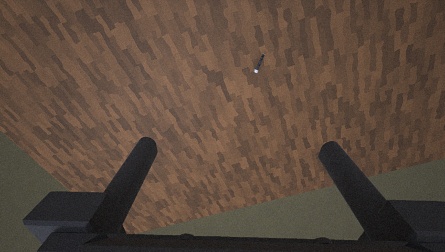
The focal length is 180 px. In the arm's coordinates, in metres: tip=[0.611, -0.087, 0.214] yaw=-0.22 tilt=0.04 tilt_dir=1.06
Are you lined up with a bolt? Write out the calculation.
Bolt: at (259, 64)
Going straight down, the gripper lands at: (229, 65)
Error right in the picture ~ 0.047 m
Error up in the picture ~ 0.003 m
Picture right, in the arm's axes = (cos(yaw), sin(yaw)) = (cos(-0.22), sin(-0.22)) = (0.976, -0.218)
Picture up, in the arm's axes = (-sin(yaw), cos(yaw)) = (0.218, 0.976)
Move = error right * picture right + error up * picture up = 0.047 * (0.976, -0.218) + 0.003 * (0.218, 0.976) = (0.047, -0.007) m
New position = tip + move = (0.611, -0.087) + (0.047, -0.007) = (0.658, -0.094) m
Length of the move = sqrt(0.047**2 + (-0.007)**2) = 0.048 m
Lined up (within 0.02 m)? 0.048 >= 0.02, so no
